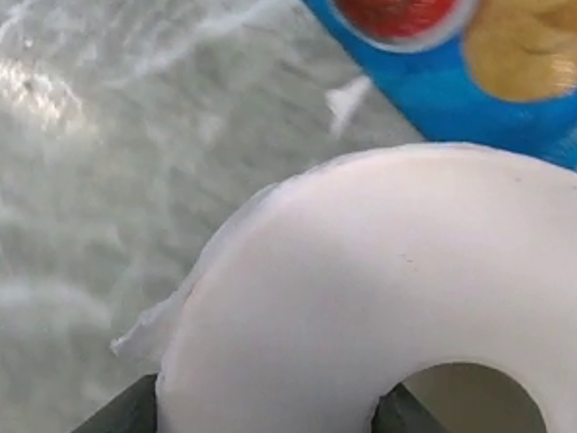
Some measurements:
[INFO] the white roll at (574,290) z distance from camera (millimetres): 130
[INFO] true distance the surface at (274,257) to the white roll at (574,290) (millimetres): 52
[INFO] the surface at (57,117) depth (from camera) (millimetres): 255
